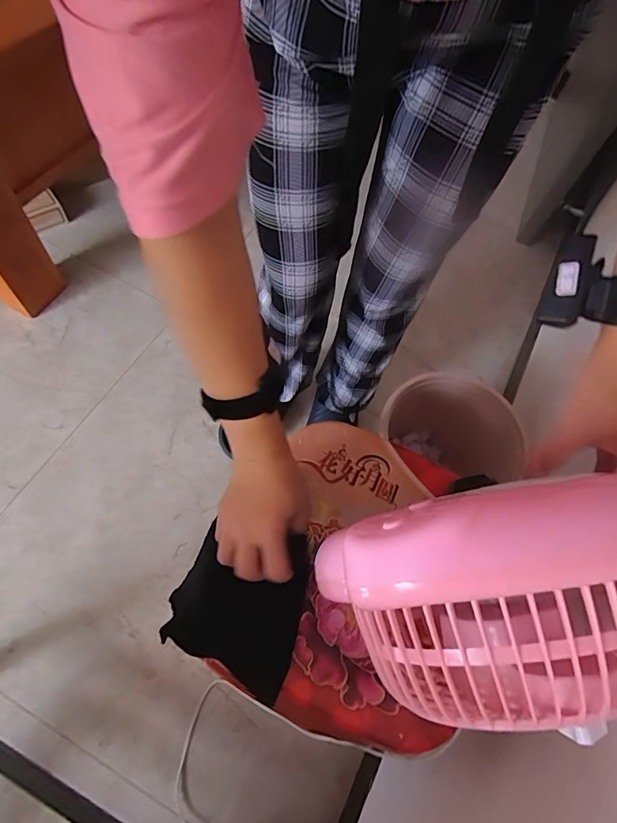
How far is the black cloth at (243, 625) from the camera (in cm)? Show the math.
Opposite edges: (302, 534), (254, 698)
True size ~ 16.9 cm
Apparent size = sqrt((302 - 254)**2 + (698 - 534)**2) = 171 px
Focal length ~ 450 px
Depth = focal length * true size / apparent size = 450 * 16.9 / 171 = 44.5 cm
